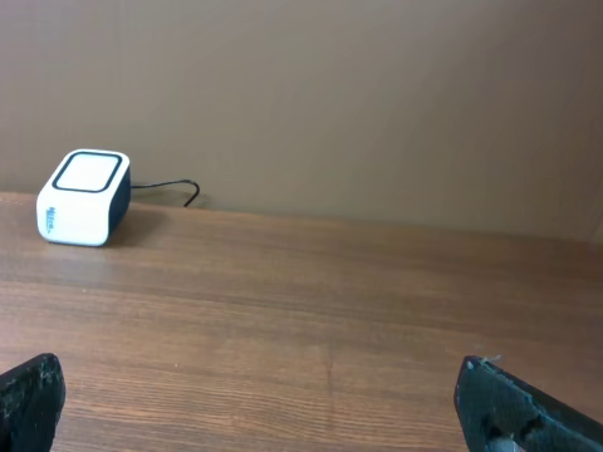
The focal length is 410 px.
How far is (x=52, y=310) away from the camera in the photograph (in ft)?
1.20

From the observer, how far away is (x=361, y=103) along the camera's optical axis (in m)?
0.59

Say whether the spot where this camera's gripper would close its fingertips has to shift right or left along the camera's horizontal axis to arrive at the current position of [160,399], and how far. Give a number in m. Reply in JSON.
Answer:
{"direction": "left", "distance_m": 0.097}

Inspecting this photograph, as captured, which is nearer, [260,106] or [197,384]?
[197,384]

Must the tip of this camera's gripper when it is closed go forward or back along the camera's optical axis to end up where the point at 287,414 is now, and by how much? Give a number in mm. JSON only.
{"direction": "forward", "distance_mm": 211}

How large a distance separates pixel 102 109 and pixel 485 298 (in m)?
0.57

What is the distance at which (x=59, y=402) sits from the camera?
8.9 cm

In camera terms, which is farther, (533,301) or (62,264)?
(533,301)

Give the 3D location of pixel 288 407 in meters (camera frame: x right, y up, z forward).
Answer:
(-0.011, -0.139, 0.312)

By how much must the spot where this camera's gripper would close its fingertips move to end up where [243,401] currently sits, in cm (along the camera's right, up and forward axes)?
(-3.5, -10.0, 21.6)

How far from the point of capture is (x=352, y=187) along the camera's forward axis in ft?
2.11

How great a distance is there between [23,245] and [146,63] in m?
0.29

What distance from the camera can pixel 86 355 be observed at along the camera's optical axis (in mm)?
324

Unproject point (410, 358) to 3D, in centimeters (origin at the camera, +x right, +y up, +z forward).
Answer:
(9.8, -12.1, 38.5)

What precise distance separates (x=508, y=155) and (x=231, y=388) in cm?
53.5

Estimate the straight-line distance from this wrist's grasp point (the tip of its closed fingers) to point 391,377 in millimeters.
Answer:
294

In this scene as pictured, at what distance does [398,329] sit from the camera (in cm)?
42.1

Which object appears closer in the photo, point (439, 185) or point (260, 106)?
point (260, 106)

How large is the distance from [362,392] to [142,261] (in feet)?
0.94

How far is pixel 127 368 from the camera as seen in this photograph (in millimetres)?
319

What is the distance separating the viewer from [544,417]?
0.234 ft

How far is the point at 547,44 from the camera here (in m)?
0.57

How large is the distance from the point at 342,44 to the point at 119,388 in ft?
1.61

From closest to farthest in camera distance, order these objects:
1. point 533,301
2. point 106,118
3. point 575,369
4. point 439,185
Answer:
point 575,369 < point 533,301 < point 106,118 < point 439,185

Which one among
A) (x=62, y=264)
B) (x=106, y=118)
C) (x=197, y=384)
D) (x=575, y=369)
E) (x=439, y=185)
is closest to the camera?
(x=197, y=384)

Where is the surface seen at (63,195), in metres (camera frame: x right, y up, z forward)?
(-0.286, 0.037, 0.462)

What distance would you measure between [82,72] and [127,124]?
0.09 metres
